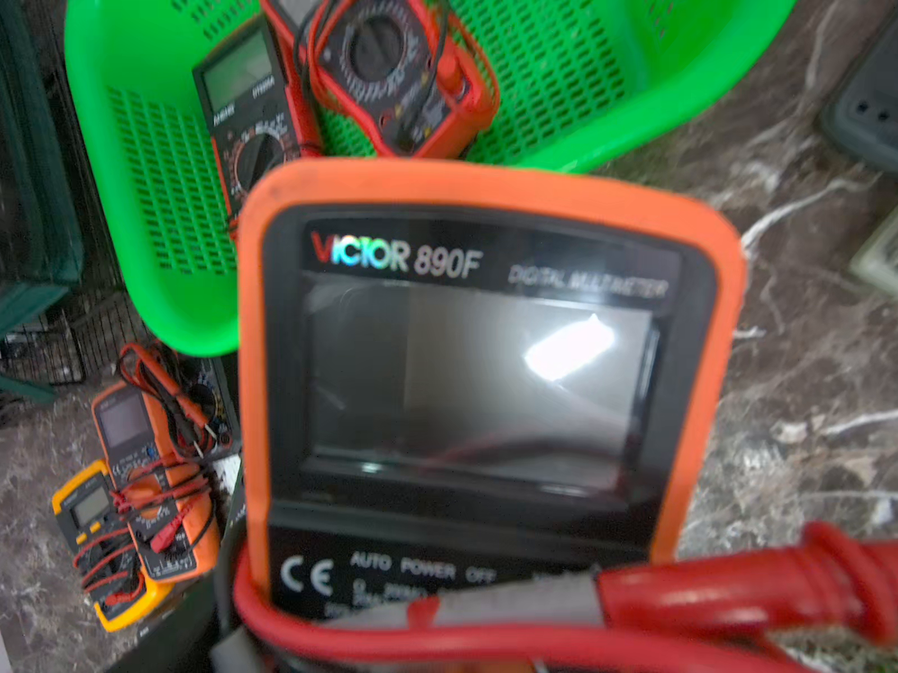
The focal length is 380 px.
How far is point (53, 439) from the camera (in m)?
0.440
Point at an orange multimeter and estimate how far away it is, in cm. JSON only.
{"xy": [162, 484], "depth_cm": 32.4}
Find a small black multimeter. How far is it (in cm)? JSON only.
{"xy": [260, 115], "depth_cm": 27.7}
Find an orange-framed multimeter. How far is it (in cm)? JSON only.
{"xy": [488, 321], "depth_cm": 5.8}
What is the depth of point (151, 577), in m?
0.338
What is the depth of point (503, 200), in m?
0.055
